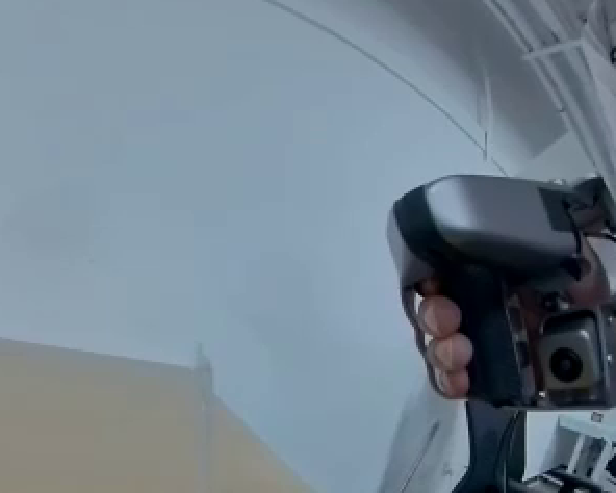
[INFO] true distance the surface at column 323, row 377 to the surface at column 155, row 342 (mm): 641
[INFO] true distance the surface at column 306, row 390 to the surface at column 302, row 119 (mm): 962
[INFO] true distance the surface at column 304, row 433 to the surface at column 452, row 479 (mm): 1426
